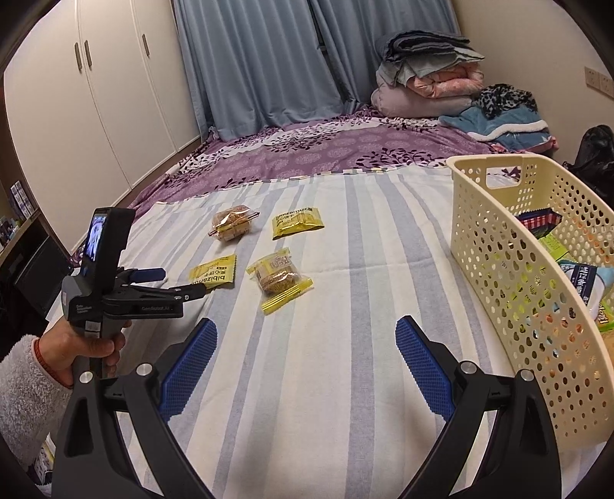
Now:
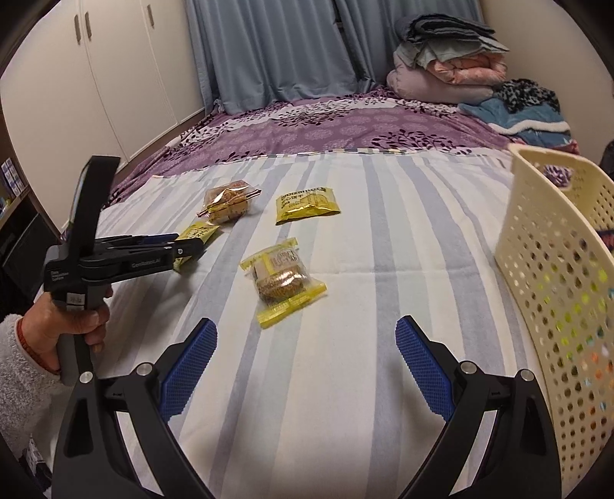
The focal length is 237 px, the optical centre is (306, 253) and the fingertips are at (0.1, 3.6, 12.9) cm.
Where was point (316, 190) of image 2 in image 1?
[304, 210]
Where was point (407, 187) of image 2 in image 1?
[380, 202]
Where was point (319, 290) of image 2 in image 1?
[307, 284]
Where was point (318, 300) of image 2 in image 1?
[306, 291]
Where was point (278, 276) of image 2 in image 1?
[276, 275]
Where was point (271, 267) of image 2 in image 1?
[270, 268]
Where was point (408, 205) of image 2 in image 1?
[379, 216]
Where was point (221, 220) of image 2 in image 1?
[228, 238]
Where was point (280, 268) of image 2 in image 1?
[277, 268]
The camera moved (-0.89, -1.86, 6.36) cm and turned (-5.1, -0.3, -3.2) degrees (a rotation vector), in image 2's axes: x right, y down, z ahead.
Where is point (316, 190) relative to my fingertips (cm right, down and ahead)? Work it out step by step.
Same point in image 1: (304, 210)
Lens distortion: small
Corrected for the turn = (304, 210) rotated by (5.1, 0.3, 3.2) degrees = (308, 188)
Shift in x = 308 - 316 = -8 px, too small to triangulate
Estimated depth: about 28.8 cm
Right of the camera: about 1.3 cm
Down from the camera: about -7.8 cm
Offset = (right, down, depth) - fingertips = (1.3, -7.8, 28.8) - (0.1, 3.6, 12.9) = (1.2, -11.4, 15.9) cm
Between the fingers? no
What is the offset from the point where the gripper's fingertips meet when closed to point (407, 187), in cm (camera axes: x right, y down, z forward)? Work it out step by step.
Same point in image 1: (380, 202)
Lens distortion: too large to triangulate
Estimated depth: about 28.6 cm
Right of the camera: about 13.5 cm
Down from the camera: about -8.7 cm
Offset = (right, down, depth) - fingertips = (13.5, -8.7, 28.6) - (0.1, 3.6, 12.9) = (13.4, -12.3, 15.7) cm
Between the fingers? no
